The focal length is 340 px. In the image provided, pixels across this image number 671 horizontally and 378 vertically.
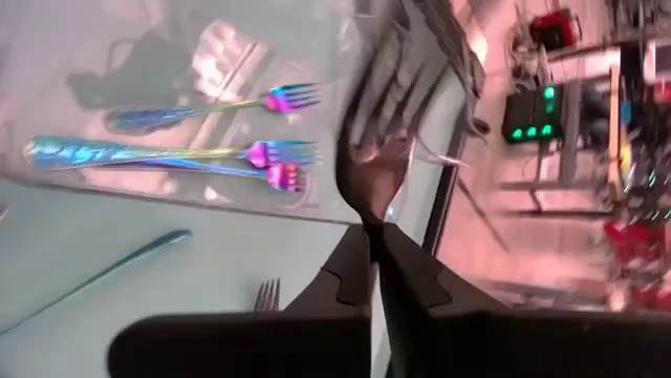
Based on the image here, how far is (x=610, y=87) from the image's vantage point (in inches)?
120.30

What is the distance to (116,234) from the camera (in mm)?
228

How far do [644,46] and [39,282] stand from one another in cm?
450.3

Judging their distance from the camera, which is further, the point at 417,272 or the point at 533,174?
the point at 533,174

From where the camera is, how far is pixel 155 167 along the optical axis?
0.809 ft

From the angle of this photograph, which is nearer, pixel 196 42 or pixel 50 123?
pixel 50 123

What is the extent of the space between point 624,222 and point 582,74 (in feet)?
4.936

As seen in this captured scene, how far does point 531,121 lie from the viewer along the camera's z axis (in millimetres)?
3143

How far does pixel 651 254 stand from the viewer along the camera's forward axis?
3.069m

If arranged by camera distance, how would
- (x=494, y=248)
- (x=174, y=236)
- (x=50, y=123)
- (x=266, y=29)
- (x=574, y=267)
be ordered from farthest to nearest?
1. (x=574, y=267)
2. (x=494, y=248)
3. (x=266, y=29)
4. (x=174, y=236)
5. (x=50, y=123)

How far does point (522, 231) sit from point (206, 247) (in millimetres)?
3828

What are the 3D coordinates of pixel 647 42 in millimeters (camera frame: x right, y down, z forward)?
(2938, -1370, 3168)

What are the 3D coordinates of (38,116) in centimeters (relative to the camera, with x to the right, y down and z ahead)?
(-17.5, -4.3, 20.1)

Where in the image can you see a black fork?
[367,158]

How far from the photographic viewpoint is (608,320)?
0.114ft

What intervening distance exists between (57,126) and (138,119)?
0.047 metres

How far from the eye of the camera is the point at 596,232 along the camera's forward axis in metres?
3.575

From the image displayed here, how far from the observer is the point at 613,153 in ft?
9.058

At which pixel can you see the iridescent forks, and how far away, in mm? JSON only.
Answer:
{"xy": [214, 154], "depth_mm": 279}
